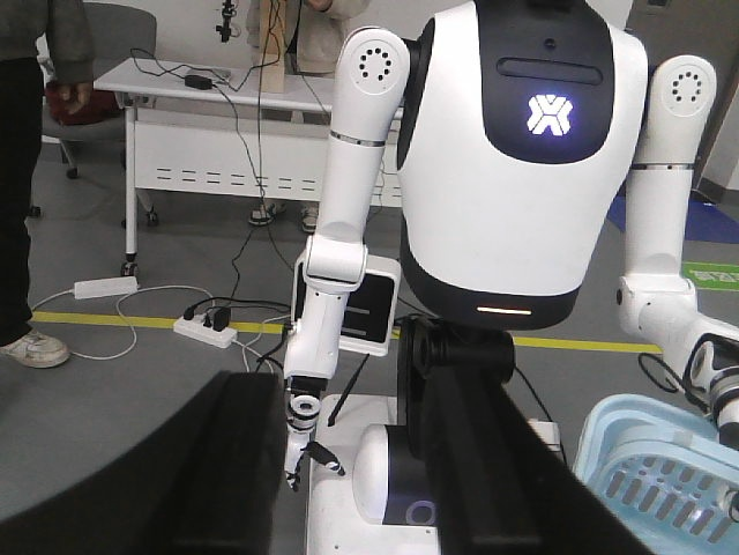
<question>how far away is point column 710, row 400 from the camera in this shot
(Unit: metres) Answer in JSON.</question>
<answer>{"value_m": 0.599}</answer>
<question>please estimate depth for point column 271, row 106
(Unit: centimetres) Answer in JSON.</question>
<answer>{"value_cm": 206.9}</answer>
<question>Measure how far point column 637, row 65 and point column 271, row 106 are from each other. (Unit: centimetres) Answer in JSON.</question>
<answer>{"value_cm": 151.8}</answer>
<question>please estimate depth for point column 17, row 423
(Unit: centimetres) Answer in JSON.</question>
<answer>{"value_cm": 158.4}</answer>
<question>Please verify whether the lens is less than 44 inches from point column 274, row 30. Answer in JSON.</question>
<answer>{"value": false}</answer>
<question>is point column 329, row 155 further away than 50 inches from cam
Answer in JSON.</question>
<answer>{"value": false}</answer>
